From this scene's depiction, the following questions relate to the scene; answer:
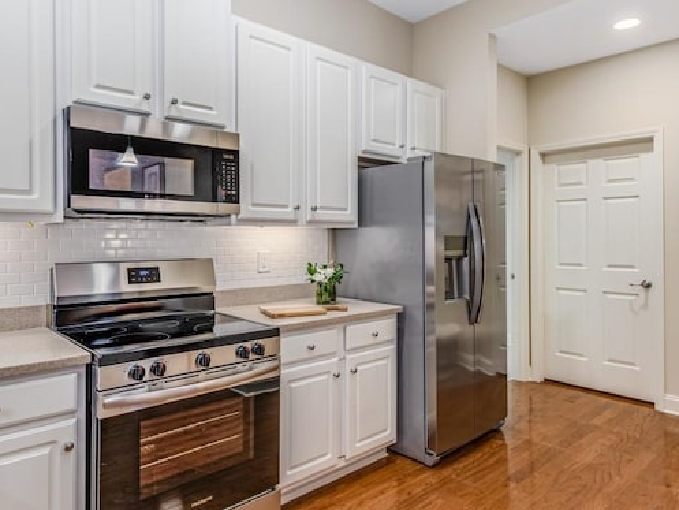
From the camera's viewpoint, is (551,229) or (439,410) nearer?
(439,410)

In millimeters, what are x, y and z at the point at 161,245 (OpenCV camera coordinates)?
(-886, -48, 2500)

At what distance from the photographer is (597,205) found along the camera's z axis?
4.28m

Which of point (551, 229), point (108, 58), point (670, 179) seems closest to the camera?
point (108, 58)

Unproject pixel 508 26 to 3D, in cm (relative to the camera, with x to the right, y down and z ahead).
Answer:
(113, -153, 341)

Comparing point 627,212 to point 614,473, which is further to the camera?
point 627,212

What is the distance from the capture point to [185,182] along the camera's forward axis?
220 cm

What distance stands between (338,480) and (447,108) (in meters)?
2.59

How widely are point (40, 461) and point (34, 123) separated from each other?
119 cm

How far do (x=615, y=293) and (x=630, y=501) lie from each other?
2016mm

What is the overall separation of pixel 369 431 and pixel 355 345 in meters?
0.49

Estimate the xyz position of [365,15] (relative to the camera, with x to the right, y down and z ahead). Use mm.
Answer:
(182, -1704, 3581)

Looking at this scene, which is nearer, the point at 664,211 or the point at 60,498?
the point at 60,498

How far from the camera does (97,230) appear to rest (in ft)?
7.55

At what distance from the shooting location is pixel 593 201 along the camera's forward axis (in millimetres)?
4305

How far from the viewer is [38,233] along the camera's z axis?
2.13m

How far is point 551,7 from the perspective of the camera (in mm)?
3160

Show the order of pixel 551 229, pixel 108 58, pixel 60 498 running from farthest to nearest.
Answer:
pixel 551 229
pixel 108 58
pixel 60 498

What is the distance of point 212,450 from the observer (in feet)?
6.58

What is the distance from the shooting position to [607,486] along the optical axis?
274 centimetres

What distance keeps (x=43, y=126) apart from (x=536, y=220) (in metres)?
3.94

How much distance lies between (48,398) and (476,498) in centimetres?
203

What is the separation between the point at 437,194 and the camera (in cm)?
282
